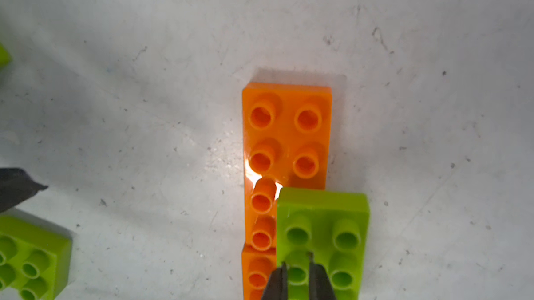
- How much further along its pointing direction must the tool tip go to reach the level of the orange bar at pixel column 284, row 133?
a: 31mm
b: 48mm
- a
- Is the lime-green brick at pixel column 342, row 217 right of the gripper or left of it?
a: left
b: right
- b
- Sideways adjustment for the orange bar at pixel column 284, row 133 (millimetres)?
- left: 6mm
